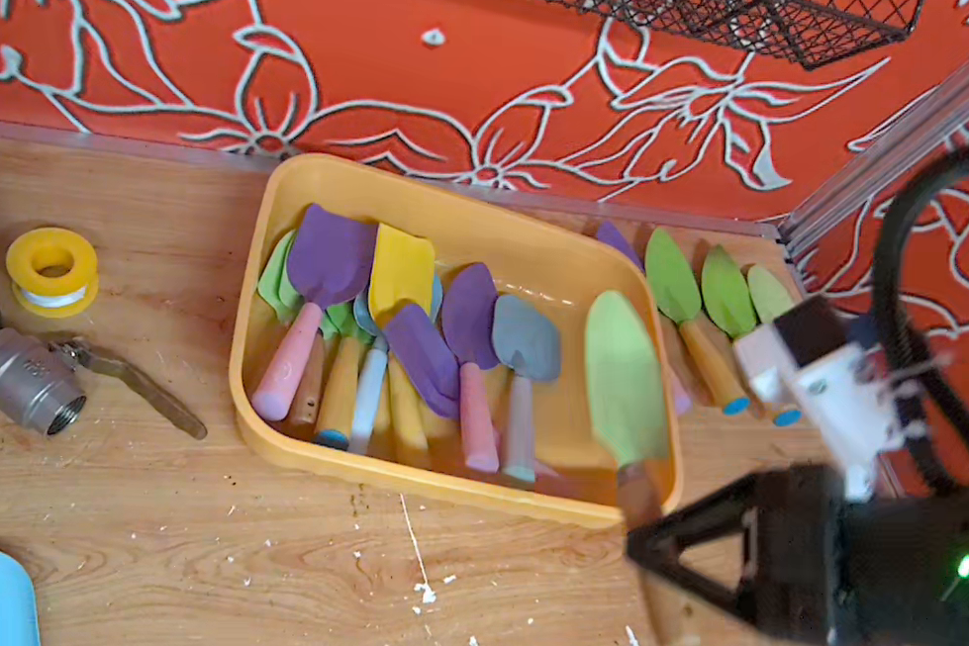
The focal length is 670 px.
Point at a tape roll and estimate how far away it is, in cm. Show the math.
Pixel: (49, 248)
Edge pixels: (48, 228), (57, 317)
Size in the image = sqrt((57 - 48)**2 + (317 - 228)**2) = 89 px
Actual size ~ 6.3 cm
Distance = focal length * actual size / size in the image = 670 * 6.3 / 89 = 47.4 cm
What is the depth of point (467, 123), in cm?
64.9
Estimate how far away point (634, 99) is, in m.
0.663
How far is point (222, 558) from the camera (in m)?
0.444
